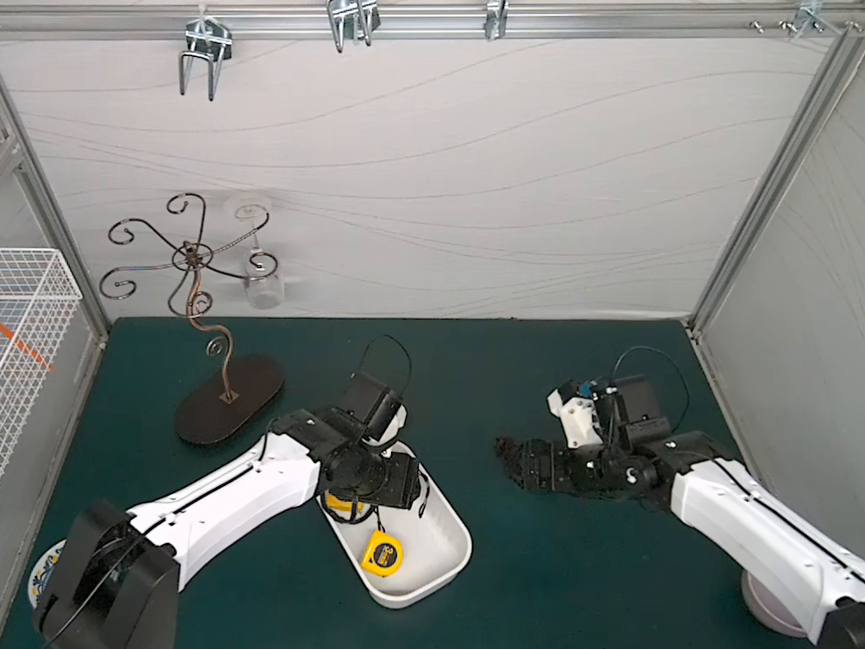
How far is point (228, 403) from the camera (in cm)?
109.0
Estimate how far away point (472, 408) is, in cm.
83.8
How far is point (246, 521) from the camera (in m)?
0.547
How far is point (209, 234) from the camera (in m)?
0.906
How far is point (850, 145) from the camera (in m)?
0.895
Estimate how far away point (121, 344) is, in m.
1.221
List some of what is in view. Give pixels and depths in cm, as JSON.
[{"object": "metal hook", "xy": [354, 13], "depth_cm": 78.2}, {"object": "glass cup", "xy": [264, 287], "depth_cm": 102.7}, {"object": "metal hook", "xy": [208, 39], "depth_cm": 79.6}, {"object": "copper wire stand", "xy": [252, 383], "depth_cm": 108.8}, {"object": "metal bracket", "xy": [809, 17], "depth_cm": 78.5}]
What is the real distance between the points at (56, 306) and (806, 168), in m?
1.103
